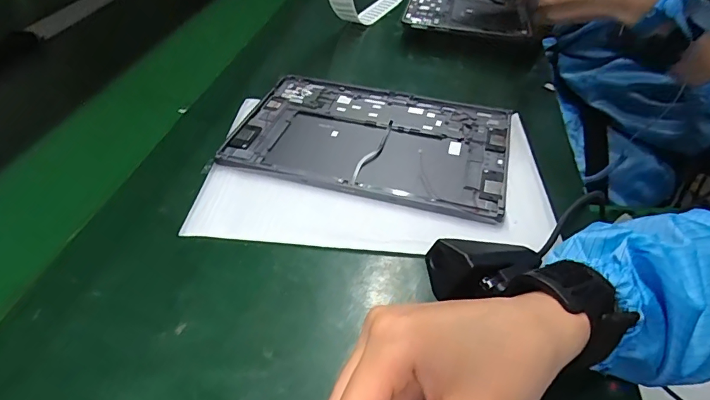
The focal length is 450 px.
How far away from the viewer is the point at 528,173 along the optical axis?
39.3 cm

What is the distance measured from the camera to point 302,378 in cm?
26.5

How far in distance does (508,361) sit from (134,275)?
0.25m

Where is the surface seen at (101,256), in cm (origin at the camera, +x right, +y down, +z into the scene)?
(-18.0, 4.0, 31.7)

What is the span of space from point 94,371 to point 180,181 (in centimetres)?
16.4

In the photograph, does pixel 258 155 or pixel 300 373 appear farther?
pixel 258 155

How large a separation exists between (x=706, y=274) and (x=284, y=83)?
0.41 metres

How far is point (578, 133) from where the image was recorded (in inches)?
25.54

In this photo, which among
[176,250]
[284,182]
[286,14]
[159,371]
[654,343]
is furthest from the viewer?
[286,14]

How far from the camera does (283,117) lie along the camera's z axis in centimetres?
45.4

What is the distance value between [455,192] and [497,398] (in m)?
0.22

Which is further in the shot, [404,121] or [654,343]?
[404,121]

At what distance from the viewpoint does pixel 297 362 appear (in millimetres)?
271

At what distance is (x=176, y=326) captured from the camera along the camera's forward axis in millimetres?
285

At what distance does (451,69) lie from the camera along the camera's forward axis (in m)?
0.57

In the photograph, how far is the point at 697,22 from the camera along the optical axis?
0.39m

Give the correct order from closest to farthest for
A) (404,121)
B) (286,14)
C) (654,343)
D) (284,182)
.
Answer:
1. (654,343)
2. (284,182)
3. (404,121)
4. (286,14)

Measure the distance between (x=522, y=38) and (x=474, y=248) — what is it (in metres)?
0.41

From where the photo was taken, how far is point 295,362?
10.68 inches

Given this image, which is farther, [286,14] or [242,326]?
[286,14]

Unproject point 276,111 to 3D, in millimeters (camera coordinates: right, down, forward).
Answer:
(-81, -91, 462)

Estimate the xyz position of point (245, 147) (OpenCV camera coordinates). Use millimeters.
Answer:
(-102, -48, 414)

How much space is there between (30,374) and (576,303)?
0.30m
